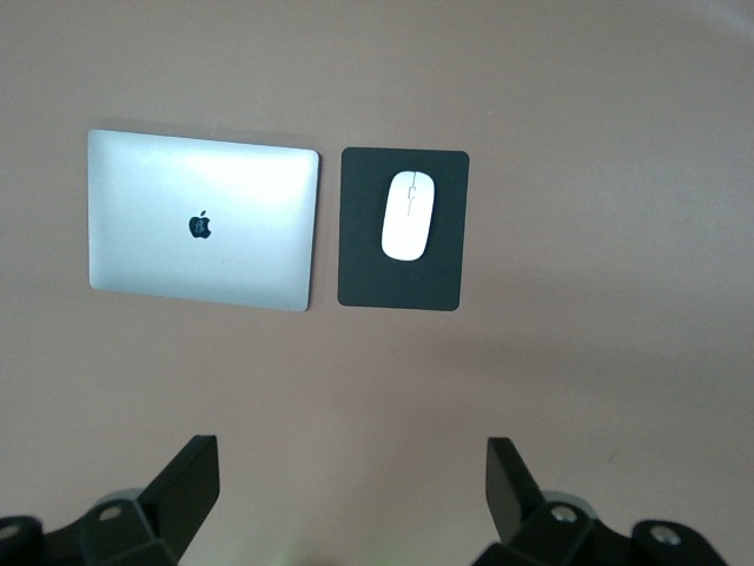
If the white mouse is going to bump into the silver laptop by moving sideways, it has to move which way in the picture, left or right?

Left

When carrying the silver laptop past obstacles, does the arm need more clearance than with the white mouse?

Yes

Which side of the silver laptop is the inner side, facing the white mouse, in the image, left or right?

Right

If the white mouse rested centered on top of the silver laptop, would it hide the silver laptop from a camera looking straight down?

No

